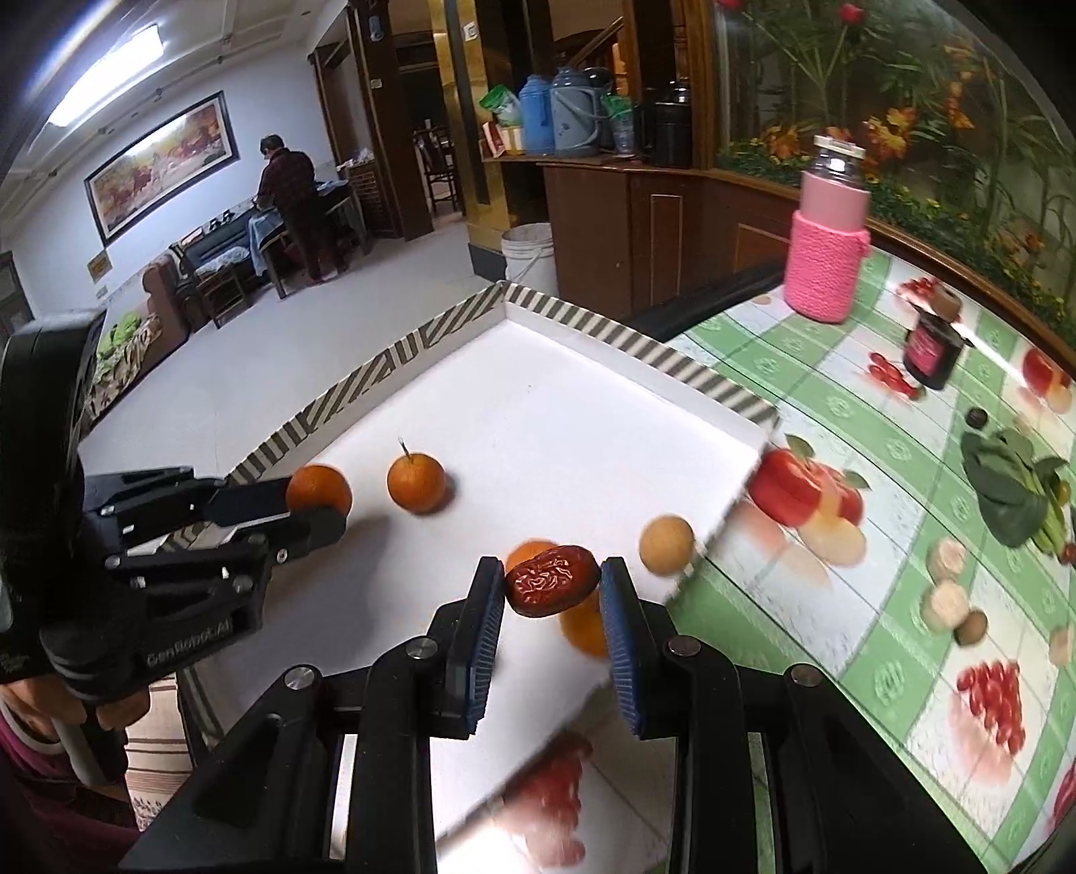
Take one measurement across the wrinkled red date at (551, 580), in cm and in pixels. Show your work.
Real size ≈ 1.8 cm
Endpoints: (539, 554), (565, 609)
Size in pixels = sqrt((565 - 539)^2 + (609 - 554)^2) = 61 px
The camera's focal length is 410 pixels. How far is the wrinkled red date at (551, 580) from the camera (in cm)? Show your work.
Depth = focal length * real size / size in pixels = 410 * 1.8 / 61 = 12.1 cm
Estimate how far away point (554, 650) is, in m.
0.168
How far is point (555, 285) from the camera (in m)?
1.739
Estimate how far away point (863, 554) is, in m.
0.179
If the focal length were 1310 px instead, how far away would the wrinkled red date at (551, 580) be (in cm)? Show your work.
Depth = focal length * real size / size in pixels = 1310 * 1.8 / 61 = 38.7 cm
